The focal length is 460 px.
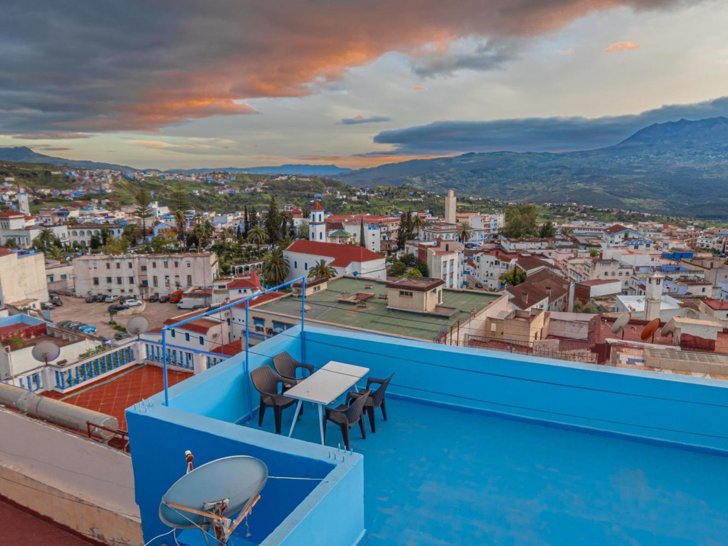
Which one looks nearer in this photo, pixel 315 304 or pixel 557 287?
pixel 315 304

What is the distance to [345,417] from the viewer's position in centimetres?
349

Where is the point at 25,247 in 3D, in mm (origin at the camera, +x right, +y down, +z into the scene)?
(-41328, -3093, 54490)

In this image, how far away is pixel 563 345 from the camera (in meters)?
13.9

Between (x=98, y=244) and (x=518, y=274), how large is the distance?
5165 cm

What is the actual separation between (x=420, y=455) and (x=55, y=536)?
3980 millimetres

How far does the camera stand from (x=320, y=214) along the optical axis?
55.9m

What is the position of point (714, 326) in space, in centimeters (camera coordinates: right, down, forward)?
(1036, 159, 1389)

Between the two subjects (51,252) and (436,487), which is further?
(51,252)

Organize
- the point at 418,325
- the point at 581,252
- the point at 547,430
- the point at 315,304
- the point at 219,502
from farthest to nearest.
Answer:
the point at 581,252 → the point at 315,304 → the point at 418,325 → the point at 547,430 → the point at 219,502

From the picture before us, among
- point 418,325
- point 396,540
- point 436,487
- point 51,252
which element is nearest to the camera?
point 396,540

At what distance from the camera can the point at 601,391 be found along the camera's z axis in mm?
3706

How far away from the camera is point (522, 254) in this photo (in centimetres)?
5026

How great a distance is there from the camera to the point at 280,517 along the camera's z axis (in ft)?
8.53

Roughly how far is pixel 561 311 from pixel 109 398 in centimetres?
3654

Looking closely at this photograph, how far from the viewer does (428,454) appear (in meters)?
3.50

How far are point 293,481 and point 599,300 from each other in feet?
139

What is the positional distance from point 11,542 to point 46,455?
887mm

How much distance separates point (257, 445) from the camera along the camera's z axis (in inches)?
101

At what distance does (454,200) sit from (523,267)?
106 feet

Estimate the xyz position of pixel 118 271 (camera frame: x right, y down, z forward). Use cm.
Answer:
(-2141, -10, 3912)

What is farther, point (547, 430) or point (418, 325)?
point (418, 325)

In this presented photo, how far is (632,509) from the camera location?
2.92 metres
